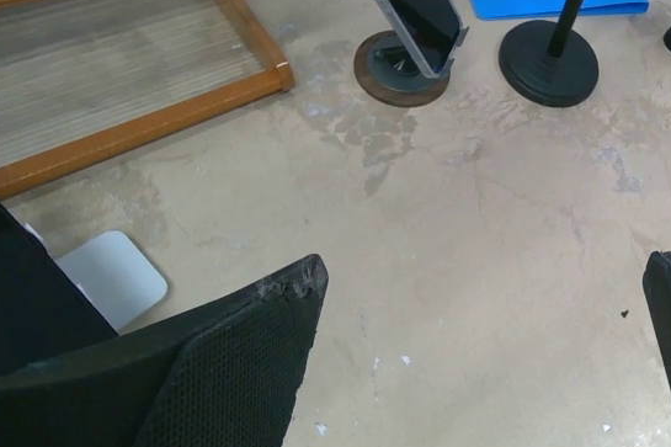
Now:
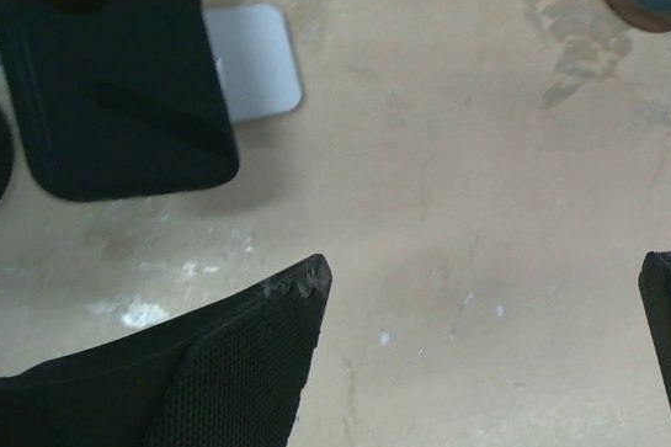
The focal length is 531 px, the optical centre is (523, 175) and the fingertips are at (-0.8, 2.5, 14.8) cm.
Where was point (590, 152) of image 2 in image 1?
[420, 209]
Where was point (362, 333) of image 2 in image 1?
[301, 434]
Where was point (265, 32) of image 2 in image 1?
[115, 252]
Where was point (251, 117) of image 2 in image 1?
[132, 319]
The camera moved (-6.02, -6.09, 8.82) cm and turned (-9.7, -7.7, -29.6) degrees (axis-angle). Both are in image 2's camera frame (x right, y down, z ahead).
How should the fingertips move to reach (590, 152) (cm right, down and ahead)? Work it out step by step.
In image 1: (420, 209)
Lens distortion: small
Corrected for the turn = (420, 209) rotated by (9.7, 7.7, 29.6) degrees = (508, 86)
Parallax in x = 508 - 590 = -82 px
Pixels from centre = 508 - 523 = -15 px
Depth = (focal length × move right - pixels from centre × move ahead) / parallax = (531 × (-6.02) - (-15) × 8.82) / (-82) = (-3196.62 - (-132.3)) / (-82) = -3064.32 / (-82) = 37.4 cm
Right of the camera = (x - centre x) × depth / focal length = (590 - 523) × 37.4 / 531 = 4.7 cm
Down from the camera = (y - centre y) × depth / focal length = (152 - 175) × 37.4 / 531 = -1.6 cm
From the fingertips = (right, down, depth) - fingertips = (4.7, -1.6, 37.4) - (-0.8, 2.5, 14.8) = (5.5, -4.1, 22.6) cm
Between the fingers? no
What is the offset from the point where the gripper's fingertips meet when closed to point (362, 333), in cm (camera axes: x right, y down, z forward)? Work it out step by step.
In image 1: (301, 434)
Lens distortion: small
Corrected for the turn = (301, 434) rotated by (9.7, 7.7, 29.6) degrees = (320, 214)
Parallax in y = 214 - 333 = -119 px
Pixels from centre = 214 - 175 = 39 px
Depth = (focal length × move down - pixels from centre × move ahead) / parallax = (531 × (-6.09) - 39 × 8.82) / (-119) = (-3233.79 - 343.98) / (-119) = -3577.77 / (-119) = 30.1 cm
Right of the camera = (x - centre x) × depth / focal length = (362 - 523) × 30.1 / 531 = -9.1 cm
Down from the camera = (y - centre y) × depth / focal length = (333 - 175) × 30.1 / 531 = 9.0 cm
From the fingertips = (right, down, depth) - fingertips = (-9.1, 9.0, 30.1) - (-0.8, 2.5, 14.8) = (-8.3, 6.5, 15.3) cm
Between the fingers? no
